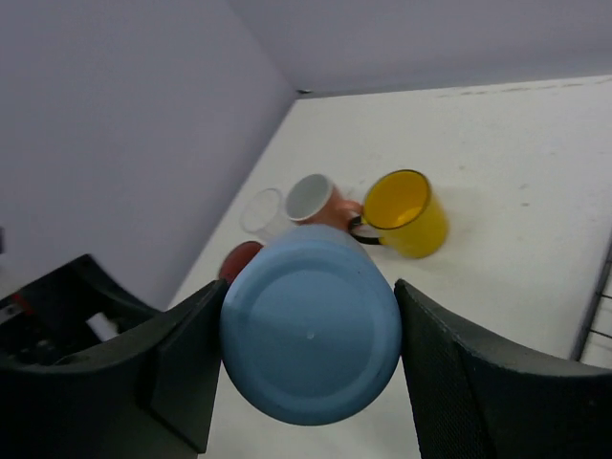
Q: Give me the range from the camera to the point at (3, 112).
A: 55.8 cm
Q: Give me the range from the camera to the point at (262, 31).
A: 79.7 cm
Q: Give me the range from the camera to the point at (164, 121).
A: 72.7 cm
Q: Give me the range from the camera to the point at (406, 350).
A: 12.4 cm
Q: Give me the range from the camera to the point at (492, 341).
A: 8.4 cm
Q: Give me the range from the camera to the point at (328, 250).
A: 11.7 cm
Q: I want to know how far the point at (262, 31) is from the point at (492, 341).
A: 86.2 cm
